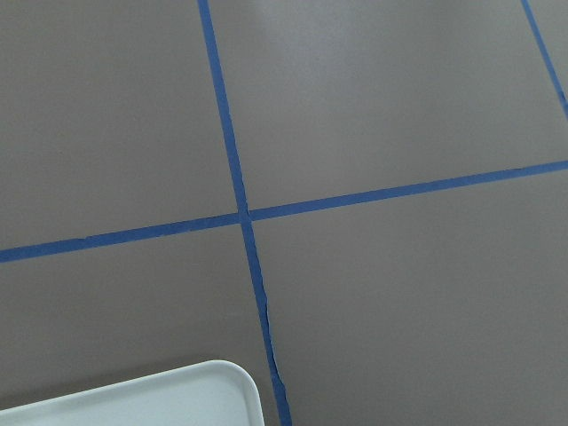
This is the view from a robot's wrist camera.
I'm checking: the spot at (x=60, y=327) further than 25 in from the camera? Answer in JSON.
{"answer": false}
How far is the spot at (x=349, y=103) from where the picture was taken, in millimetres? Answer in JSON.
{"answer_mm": 418}
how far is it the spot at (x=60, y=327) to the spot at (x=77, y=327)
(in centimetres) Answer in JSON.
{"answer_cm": 1.2}
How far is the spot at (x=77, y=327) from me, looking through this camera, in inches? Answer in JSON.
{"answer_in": 12.5}
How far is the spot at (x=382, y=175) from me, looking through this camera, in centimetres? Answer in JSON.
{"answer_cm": 40.7}
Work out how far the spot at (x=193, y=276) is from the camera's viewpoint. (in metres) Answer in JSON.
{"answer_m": 0.346}
